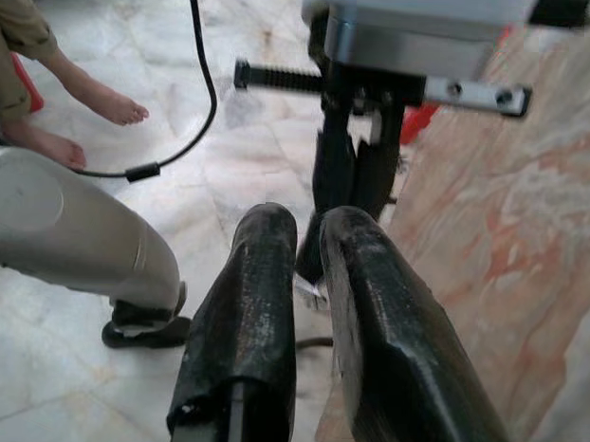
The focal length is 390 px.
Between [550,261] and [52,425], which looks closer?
[550,261]

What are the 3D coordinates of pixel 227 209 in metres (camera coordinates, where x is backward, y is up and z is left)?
(-1.048, 0.032, 0.186)

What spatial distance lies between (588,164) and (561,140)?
0.082m

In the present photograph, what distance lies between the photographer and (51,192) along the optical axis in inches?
11.36

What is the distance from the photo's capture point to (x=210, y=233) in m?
0.994

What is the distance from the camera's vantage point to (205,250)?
96.3 cm

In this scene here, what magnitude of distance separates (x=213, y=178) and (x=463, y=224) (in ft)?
2.409

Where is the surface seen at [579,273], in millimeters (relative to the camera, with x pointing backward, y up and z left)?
(-284, -39, -212)

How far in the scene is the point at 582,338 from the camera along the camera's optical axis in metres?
0.251

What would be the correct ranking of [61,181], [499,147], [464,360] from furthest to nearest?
[499,147]
[61,181]
[464,360]

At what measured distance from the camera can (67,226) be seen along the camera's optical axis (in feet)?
0.982

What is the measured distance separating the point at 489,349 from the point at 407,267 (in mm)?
324

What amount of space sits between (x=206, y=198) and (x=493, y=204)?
0.753 m

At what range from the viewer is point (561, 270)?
0.999ft

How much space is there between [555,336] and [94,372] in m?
0.807

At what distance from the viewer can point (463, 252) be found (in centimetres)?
50.0

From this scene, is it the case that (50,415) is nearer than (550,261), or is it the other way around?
(550,261)

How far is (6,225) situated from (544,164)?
0.509 metres

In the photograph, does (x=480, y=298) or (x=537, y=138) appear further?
(x=537, y=138)

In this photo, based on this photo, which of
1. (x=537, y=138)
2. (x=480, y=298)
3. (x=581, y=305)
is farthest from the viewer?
(x=537, y=138)

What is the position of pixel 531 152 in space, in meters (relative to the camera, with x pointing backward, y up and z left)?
(-0.469, 0.085, -0.293)

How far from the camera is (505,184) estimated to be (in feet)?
1.608

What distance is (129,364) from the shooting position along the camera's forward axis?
79.2cm
